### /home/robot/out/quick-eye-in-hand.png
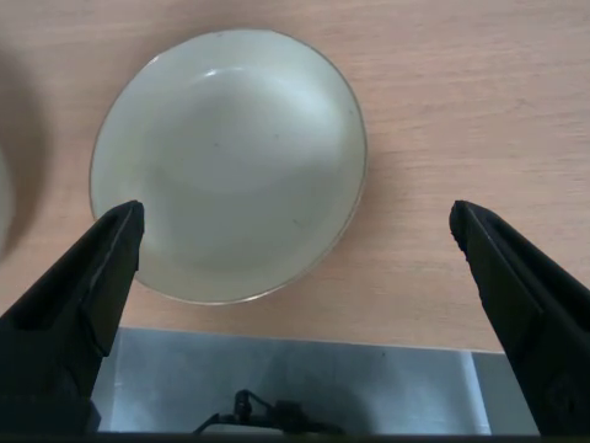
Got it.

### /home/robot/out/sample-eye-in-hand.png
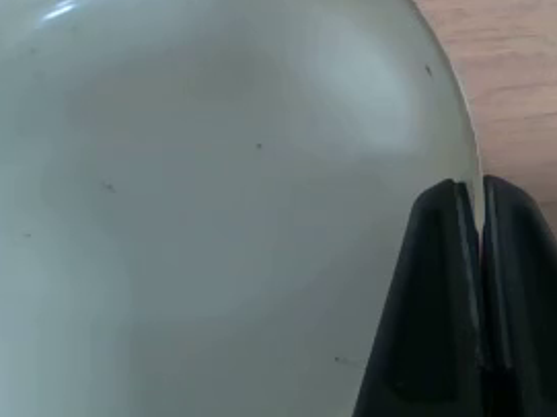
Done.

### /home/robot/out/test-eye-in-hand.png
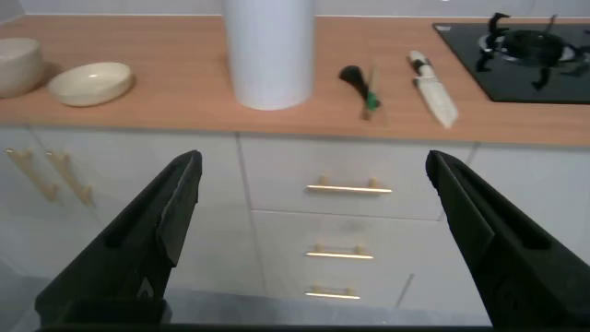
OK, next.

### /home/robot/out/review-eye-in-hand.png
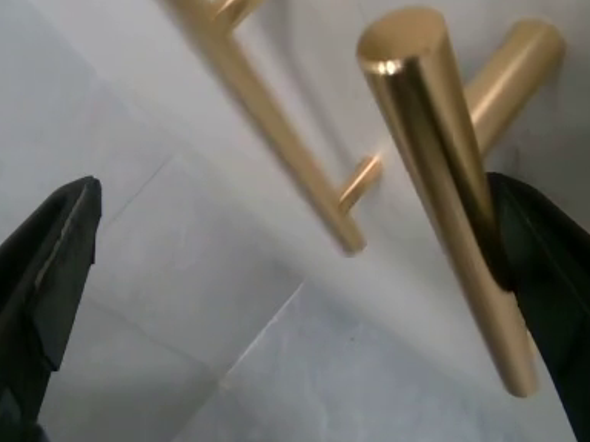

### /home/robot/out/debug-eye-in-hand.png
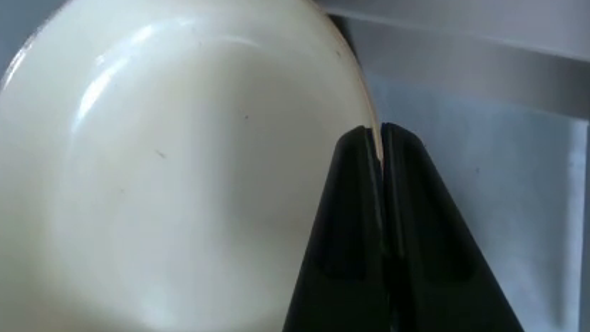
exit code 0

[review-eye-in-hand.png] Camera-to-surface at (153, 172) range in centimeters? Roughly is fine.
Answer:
59 centimetres
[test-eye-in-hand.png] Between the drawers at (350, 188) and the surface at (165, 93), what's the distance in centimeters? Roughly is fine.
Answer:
37 centimetres
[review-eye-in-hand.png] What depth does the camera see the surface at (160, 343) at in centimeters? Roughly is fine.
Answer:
74 centimetres
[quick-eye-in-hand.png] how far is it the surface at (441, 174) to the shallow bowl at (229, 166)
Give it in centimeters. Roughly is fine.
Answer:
12 centimetres
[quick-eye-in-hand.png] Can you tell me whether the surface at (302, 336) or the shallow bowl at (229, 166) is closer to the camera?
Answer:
The surface at (302, 336)
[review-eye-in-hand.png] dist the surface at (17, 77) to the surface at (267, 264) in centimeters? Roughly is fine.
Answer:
45 centimetres
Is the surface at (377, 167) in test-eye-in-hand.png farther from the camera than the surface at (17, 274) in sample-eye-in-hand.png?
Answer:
Yes
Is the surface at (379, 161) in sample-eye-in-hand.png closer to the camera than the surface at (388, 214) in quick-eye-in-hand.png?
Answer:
Yes
